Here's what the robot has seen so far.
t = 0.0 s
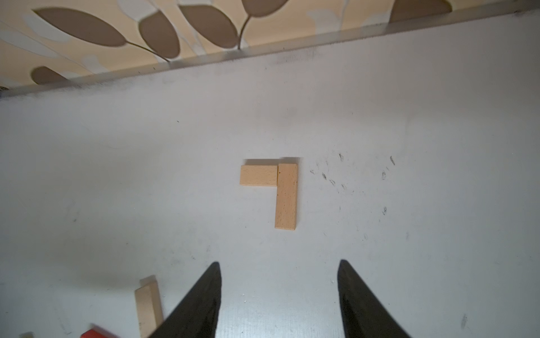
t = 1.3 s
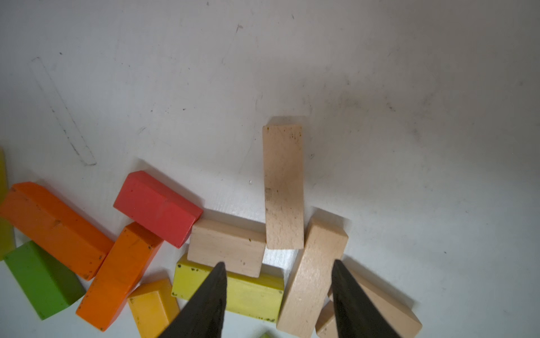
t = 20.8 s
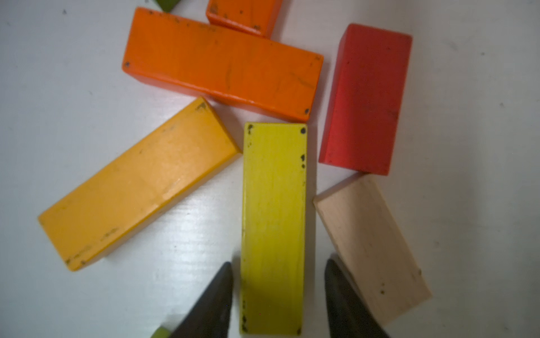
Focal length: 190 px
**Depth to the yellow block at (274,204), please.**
~8.4 cm

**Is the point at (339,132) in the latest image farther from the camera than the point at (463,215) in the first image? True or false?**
false

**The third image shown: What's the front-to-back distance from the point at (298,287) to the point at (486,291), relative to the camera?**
~2.1 cm

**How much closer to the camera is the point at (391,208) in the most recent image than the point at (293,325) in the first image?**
15.9 cm

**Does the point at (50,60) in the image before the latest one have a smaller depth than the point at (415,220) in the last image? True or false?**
false

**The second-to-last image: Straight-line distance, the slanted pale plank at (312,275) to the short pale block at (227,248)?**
~7.4 cm

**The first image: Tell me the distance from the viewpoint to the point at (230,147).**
~32.9 cm

